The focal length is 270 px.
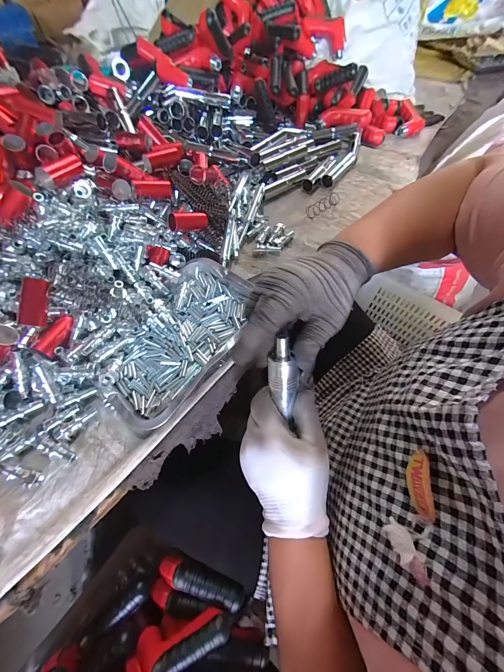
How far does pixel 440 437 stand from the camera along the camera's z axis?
0.538ft

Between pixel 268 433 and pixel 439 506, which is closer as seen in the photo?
pixel 439 506

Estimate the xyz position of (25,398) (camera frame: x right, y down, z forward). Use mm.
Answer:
(-302, 83, 358)

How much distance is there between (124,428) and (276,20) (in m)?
1.080

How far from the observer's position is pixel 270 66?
0.687 m

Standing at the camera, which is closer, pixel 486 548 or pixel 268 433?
pixel 486 548

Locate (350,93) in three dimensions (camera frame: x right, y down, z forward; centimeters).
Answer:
(28.1, -68.9, 76.5)

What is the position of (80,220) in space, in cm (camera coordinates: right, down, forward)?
(-25.4, -17.1, 39.9)

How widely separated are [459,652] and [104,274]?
19.08 inches

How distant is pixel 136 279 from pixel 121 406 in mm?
195

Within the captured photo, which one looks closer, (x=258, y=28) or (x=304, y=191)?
(x=304, y=191)

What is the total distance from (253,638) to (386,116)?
1203 mm

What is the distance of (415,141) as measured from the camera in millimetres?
737

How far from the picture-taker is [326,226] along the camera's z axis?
0.549 metres

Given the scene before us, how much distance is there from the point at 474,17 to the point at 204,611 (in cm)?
210.4

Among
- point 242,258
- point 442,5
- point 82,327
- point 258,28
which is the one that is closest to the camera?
point 82,327

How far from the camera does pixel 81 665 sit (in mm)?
357

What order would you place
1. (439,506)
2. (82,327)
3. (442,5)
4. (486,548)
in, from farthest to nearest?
(442,5) > (82,327) > (439,506) > (486,548)

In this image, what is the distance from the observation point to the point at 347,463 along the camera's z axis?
0.850 feet

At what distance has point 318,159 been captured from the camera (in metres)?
0.666

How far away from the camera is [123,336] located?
0.382 metres

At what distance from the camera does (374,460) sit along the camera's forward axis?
222mm

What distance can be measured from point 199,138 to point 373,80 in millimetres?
607
